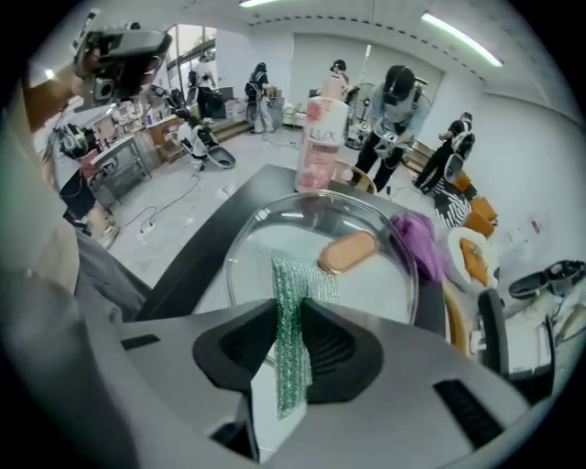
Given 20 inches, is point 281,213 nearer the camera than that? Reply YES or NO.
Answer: YES
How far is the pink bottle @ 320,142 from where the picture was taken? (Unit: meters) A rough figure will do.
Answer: 0.21 meters
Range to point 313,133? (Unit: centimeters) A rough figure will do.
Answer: 20 centimeters
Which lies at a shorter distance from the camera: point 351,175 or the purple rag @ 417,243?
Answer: The purple rag @ 417,243
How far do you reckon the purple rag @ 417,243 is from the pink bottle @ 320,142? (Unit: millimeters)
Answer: 240 millimeters
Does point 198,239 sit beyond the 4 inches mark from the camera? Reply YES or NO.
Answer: YES
